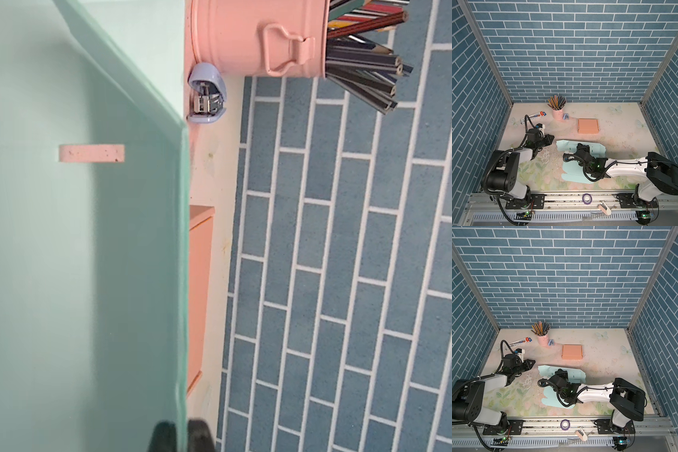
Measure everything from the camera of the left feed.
[INFO] viewer distance to the point at (53,419): 11.4cm
[INFO] depth to the point at (328,339): 62.5cm
[INFO] the point at (392,114)/the point at (330,339) closer to camera: The point at (392,114)
[INFO] est. distance the point at (53,419) to the point at (330,339): 55.6cm
[INFO] 3D distance between the point at (328,339) and the point at (392,114): 30.6cm
[INFO] depth reading for the point at (204,293): 37.3cm
[INFO] d(the point at (312,206), the point at (204,293)): 27.3cm
